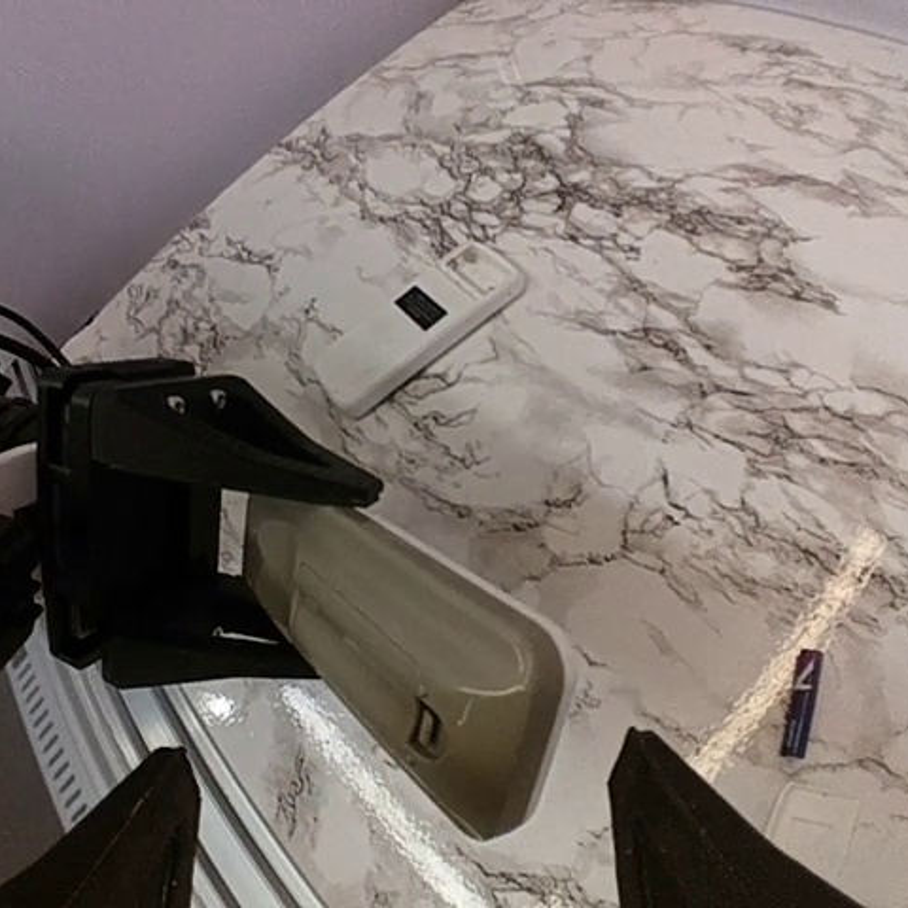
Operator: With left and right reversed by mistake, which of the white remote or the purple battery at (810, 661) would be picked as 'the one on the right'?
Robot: The white remote.
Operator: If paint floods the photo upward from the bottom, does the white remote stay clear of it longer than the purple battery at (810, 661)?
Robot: Yes.
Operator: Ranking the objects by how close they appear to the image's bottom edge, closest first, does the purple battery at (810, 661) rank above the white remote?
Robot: Yes.
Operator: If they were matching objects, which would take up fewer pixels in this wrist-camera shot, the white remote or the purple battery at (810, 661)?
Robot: The white remote.
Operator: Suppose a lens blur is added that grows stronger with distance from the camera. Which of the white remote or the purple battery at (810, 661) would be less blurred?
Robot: The purple battery.
